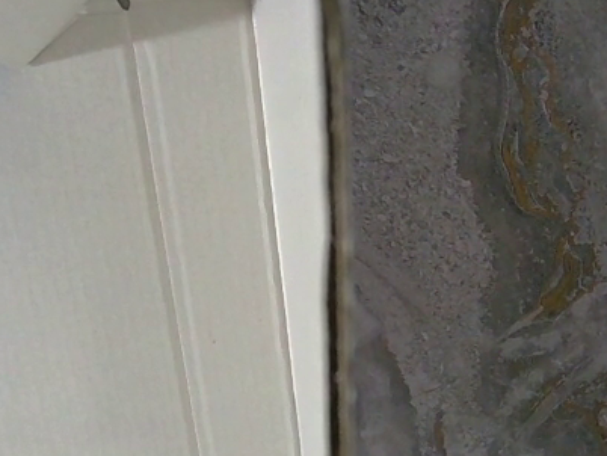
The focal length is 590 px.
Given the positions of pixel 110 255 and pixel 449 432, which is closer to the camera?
pixel 110 255

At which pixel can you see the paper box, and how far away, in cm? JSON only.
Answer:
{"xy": [33, 293], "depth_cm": 19.7}

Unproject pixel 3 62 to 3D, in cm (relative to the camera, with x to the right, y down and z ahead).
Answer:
(-8.9, -4.9, 18.4)

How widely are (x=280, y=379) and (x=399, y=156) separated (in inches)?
3.57

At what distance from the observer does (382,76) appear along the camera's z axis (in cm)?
20.1

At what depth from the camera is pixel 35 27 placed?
0.570ft

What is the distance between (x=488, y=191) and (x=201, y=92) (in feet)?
0.345

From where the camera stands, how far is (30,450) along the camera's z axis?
0.660ft

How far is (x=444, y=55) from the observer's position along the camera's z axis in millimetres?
203

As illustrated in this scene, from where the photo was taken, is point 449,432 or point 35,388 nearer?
point 35,388

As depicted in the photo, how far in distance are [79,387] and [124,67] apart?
107mm

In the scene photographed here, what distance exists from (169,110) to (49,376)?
98mm

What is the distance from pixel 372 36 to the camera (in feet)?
0.653

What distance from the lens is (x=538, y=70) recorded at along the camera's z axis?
0.683 feet

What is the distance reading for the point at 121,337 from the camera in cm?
20.3

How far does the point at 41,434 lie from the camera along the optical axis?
201 millimetres

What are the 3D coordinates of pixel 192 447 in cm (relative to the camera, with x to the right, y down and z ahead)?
(-4.0, 8.0, 21.2)
